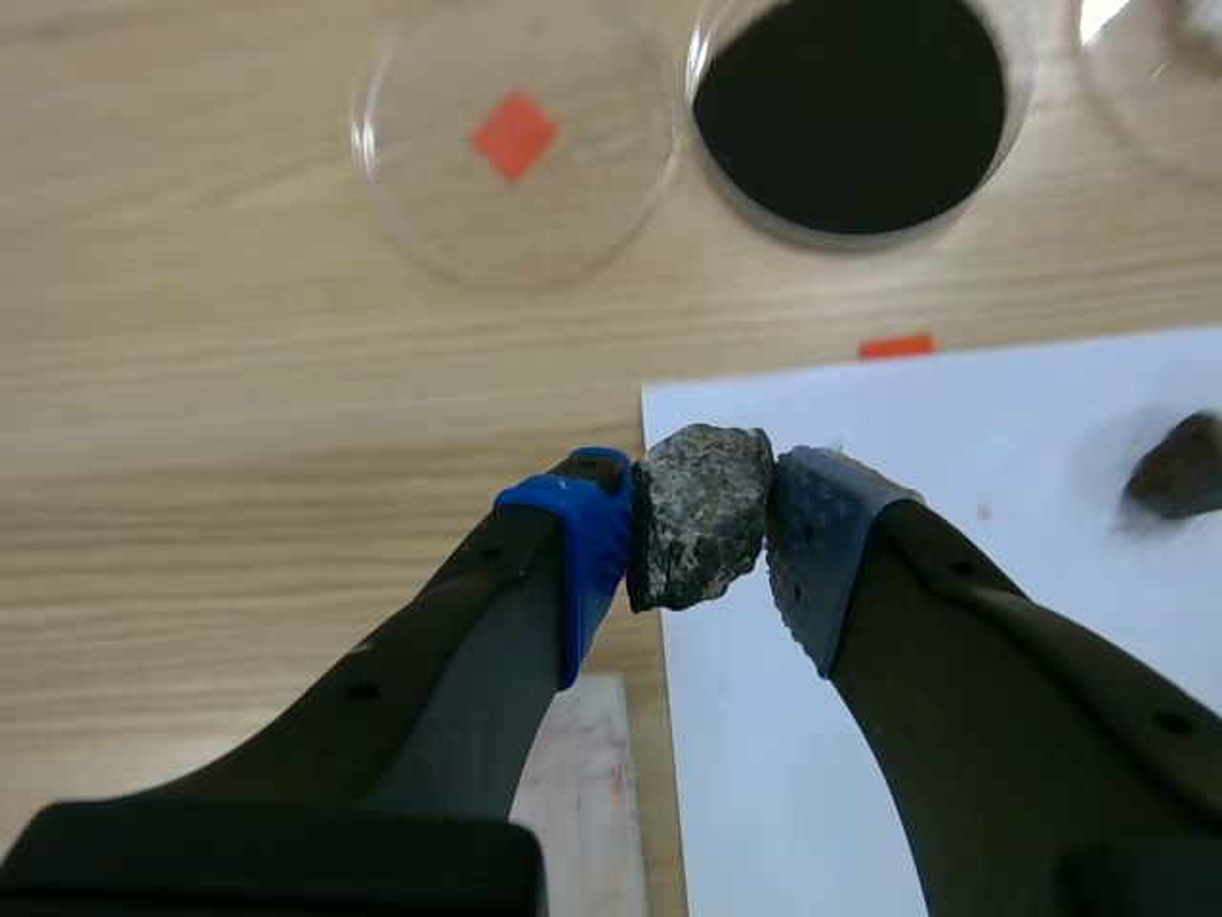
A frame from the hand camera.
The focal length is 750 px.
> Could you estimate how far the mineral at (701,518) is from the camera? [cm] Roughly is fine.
13
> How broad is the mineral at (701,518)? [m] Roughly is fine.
0.02
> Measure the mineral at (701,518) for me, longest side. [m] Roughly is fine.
0.03
